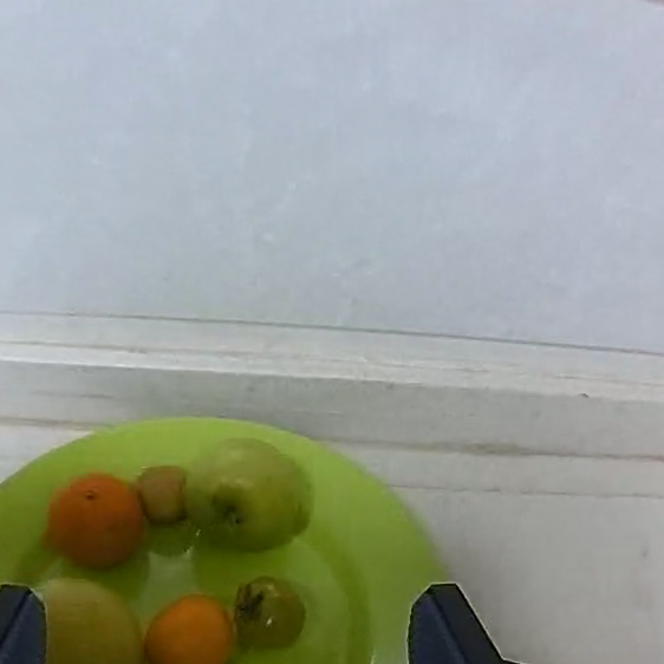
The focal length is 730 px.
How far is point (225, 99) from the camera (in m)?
0.299
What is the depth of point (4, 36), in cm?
28.6
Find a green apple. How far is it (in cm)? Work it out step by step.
Location: (247, 492)
Edges: (183, 494), (311, 494)
Apparent size = 311 − 183 = 128 px
Real size ≈ 5.6 cm
Depth = focal length × real size / apparent size = 730 × 5.6 / 128 = 31.9 cm
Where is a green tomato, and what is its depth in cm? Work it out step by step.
Location: (269, 610)
Edges: (233, 613), (305, 613)
Apparent size = 305 − 233 = 72 px
Real size ≈ 2.9 cm
Depth = focal length × real size / apparent size = 730 × 2.9 / 72 = 29.4 cm
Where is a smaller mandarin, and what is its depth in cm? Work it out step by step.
Location: (188, 639)
Edges: (145, 658), (234, 626)
Apparent size = √((234 − 145)² + (658 − 626)²) = 95 px
Real size ≈ 3.6 cm
Depth = focal length × real size / apparent size = 730 × 3.6 / 95 = 27.7 cm
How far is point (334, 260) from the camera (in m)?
0.345
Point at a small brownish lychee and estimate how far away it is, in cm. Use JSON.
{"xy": [161, 494], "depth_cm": 33.2}
